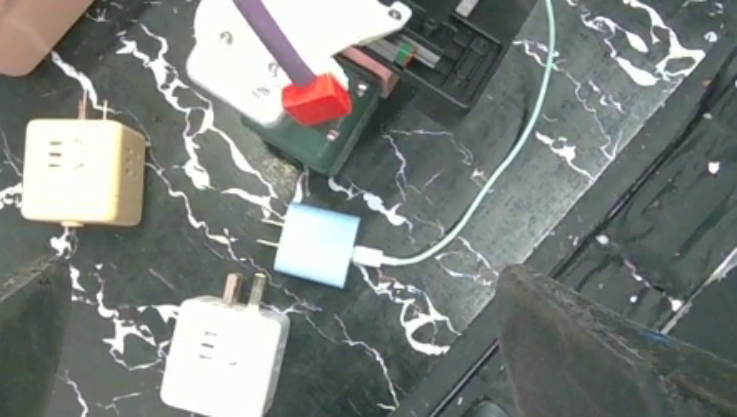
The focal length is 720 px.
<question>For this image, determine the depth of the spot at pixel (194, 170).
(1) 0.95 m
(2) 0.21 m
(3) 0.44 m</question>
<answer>(3)</answer>
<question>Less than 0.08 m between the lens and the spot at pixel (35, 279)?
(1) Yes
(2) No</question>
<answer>(2)</answer>
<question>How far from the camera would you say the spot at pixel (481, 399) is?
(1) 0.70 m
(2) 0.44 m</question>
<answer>(2)</answer>
